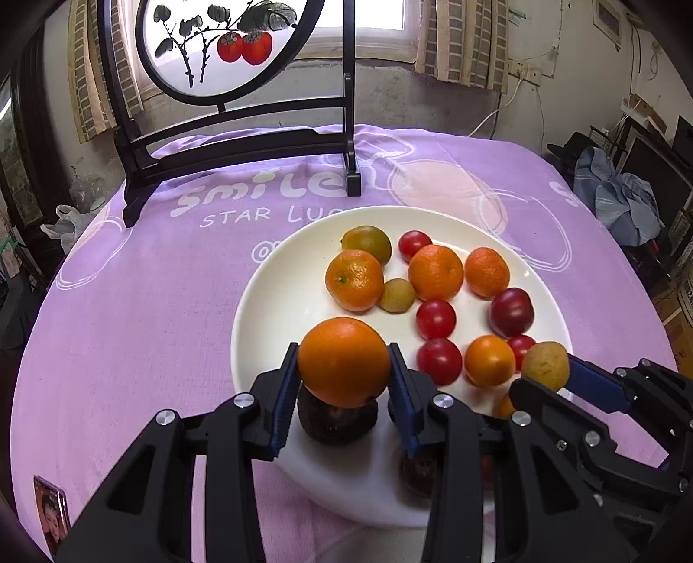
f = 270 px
the on-screen vertical direction for getting the large orange at pixel (342, 356) to the red tomato at pixel (412, 241) is up
Pushing the red tomato at pixel (412, 241) to the large orange at pixel (342, 356) moves it, in depth from the camera, closer
